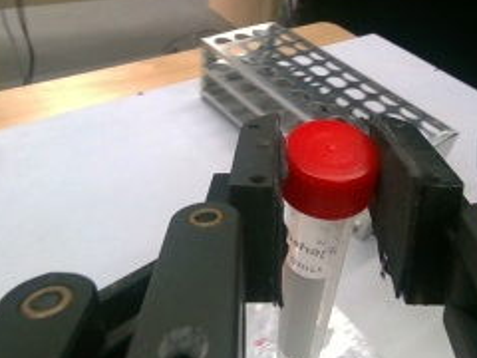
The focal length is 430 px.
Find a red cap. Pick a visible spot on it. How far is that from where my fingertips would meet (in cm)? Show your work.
Where the fingertips would meet: at (318, 153), depth ≈ 11.2 cm
Red cap: at (330, 150), depth ≈ 10.4 cm
Ahead = object depth − fingertip depth = 10.4 − 11.2 = -0.8 cm
Right of the fingertips ≈ 0.2 cm
Down from the fingertips ≈ -0.1 cm
Distance = √(ahead² + right² + down²) = √((-0.8)² + 0.2² + (-0.1)²) = 0.8 cm
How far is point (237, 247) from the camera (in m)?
0.07
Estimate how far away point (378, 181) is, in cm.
10.1
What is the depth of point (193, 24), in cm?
232.3
